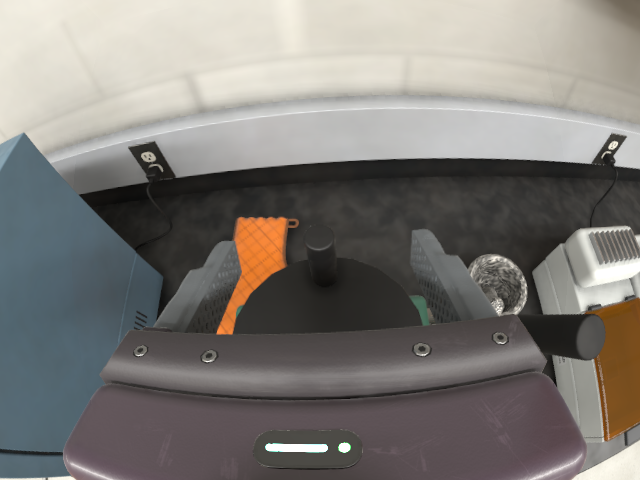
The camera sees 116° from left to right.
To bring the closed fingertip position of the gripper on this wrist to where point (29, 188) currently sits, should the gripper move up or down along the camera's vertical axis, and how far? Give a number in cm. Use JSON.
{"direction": "up", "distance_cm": 7.3}

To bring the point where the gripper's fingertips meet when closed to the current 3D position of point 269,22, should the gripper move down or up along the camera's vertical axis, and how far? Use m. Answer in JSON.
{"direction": "up", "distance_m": 0.362}

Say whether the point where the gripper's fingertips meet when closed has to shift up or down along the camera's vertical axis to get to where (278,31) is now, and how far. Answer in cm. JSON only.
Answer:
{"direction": "up", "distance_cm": 35.3}

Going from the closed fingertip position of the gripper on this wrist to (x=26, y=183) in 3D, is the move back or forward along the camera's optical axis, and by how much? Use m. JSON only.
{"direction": "forward", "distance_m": 0.116}

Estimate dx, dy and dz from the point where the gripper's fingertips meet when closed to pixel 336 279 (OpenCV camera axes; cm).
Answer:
(0.8, 1.9, 3.5)

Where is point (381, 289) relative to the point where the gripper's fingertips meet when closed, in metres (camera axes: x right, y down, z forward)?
(0.036, 0.024, 0.029)

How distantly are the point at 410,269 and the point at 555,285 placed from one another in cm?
30.9

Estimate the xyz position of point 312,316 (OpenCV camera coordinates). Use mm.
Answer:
(-5, 46, 187)

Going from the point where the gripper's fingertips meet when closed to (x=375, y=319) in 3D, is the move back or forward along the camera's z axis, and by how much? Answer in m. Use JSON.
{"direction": "forward", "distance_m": 0.020}

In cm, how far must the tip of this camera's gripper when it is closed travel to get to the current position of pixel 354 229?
53.4

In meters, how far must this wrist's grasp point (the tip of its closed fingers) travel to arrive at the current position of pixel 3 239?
0.388

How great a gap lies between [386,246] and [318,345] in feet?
2.000

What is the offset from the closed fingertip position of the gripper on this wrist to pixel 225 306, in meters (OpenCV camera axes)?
(-0.045, 0.024, -0.026)

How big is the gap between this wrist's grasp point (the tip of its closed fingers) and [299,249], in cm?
51.5

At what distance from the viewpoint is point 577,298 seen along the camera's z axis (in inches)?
16.89

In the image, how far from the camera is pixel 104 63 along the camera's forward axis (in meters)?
0.442

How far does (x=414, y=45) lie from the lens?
0.467m

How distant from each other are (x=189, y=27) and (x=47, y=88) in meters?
0.375

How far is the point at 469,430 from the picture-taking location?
4.6 cm

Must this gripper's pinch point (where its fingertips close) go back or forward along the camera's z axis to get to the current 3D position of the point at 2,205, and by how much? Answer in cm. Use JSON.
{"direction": "forward", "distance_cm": 7.7}
